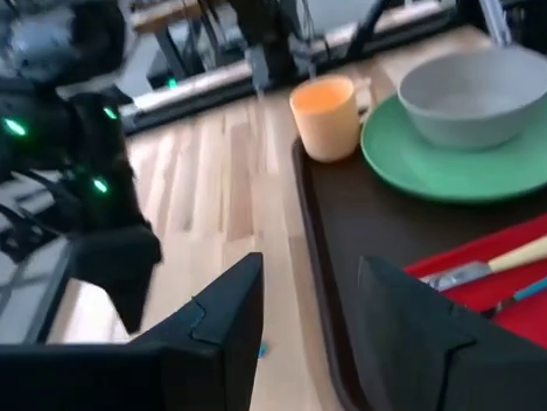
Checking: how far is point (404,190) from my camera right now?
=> About 16.3 inches from the camera.
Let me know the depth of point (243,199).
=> Looks like 21.4 inches.
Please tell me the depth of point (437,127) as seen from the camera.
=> Close to 17.6 inches.
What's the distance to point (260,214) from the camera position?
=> Looks like 20.0 inches.
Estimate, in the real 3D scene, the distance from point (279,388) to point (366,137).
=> Approximately 12.4 inches.
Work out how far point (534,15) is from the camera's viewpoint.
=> Somewhere near 34.2 inches.
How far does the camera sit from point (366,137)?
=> Maybe 19.2 inches.
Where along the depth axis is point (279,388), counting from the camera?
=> 13.2 inches from the camera.
